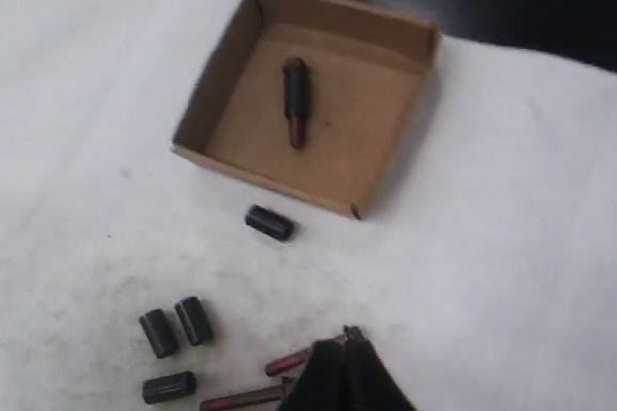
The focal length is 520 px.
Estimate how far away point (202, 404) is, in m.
0.39
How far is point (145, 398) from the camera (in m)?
0.39
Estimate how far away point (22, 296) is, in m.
0.44
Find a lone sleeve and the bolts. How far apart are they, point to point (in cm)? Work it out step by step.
Lone sleeve: pixel (269, 223), depth ≈ 40.1 cm
Bolts: pixel (243, 401), depth ≈ 38.2 cm
Difference in the image plane ≈ 13.1 cm
Depth difference = 40.1 − 38.2 = 1.9 cm
Total distance = √(difference in the image plane² + depth difference²) = √(13.1² + 1.9²) = 13.2 cm
